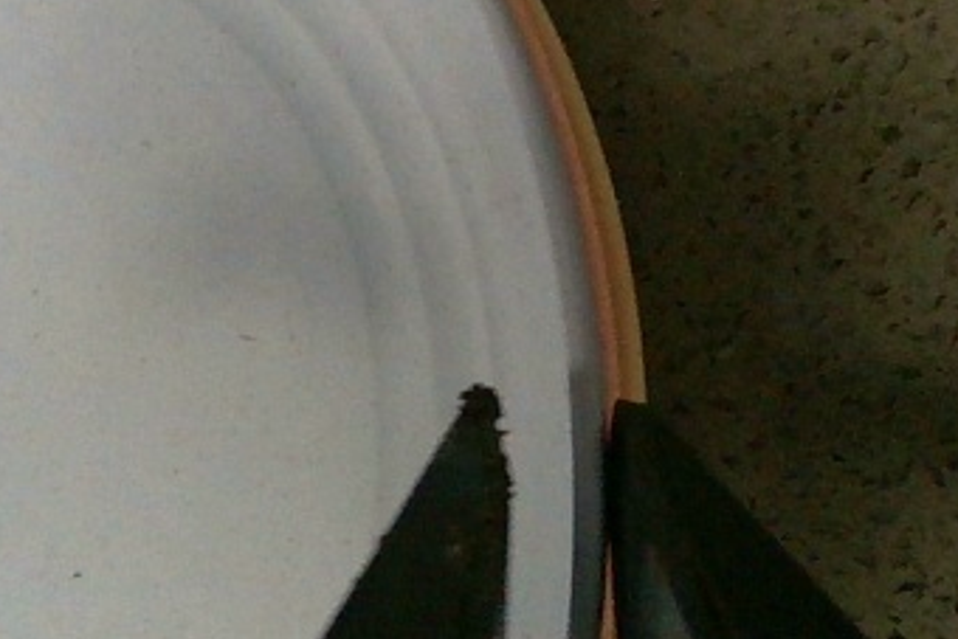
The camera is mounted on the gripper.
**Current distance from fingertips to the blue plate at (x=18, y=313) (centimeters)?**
9.5 centimetres.

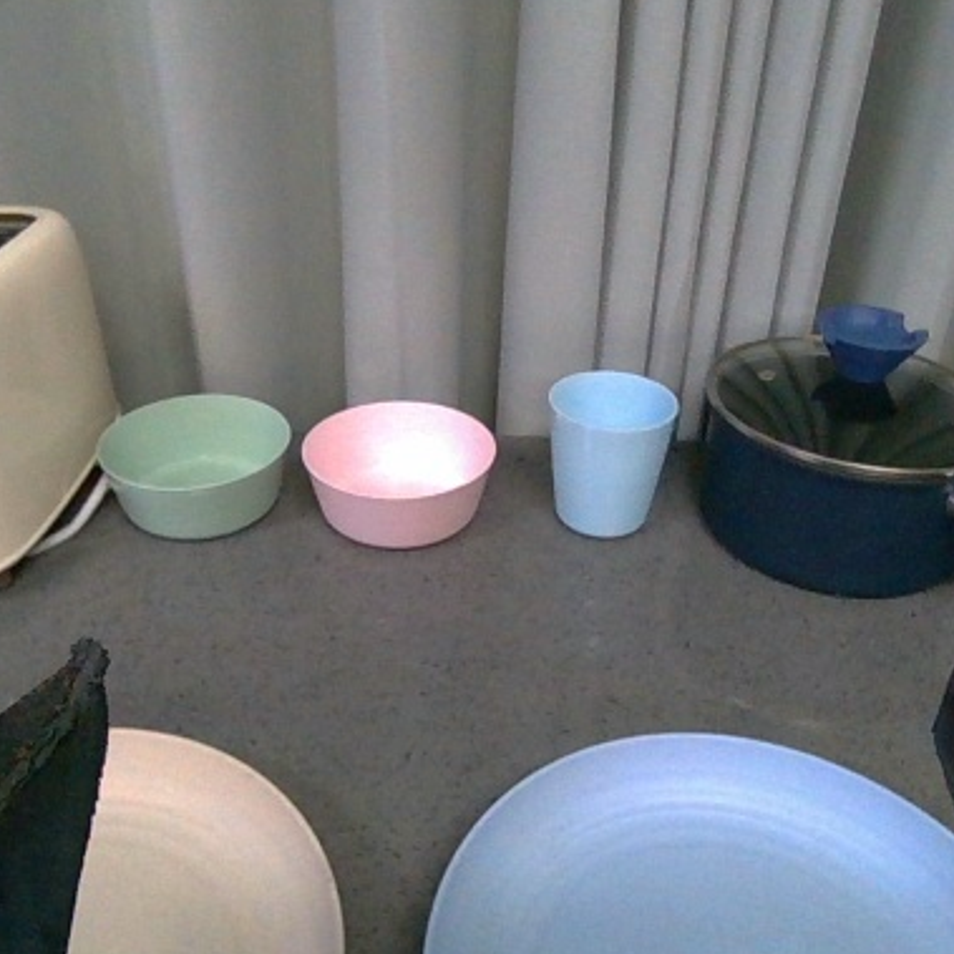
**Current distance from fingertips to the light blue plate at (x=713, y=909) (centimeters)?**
33.5 centimetres.

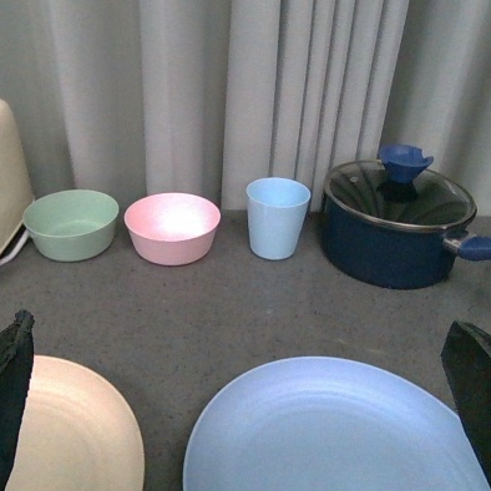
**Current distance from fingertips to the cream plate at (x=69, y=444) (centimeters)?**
32.8 centimetres.

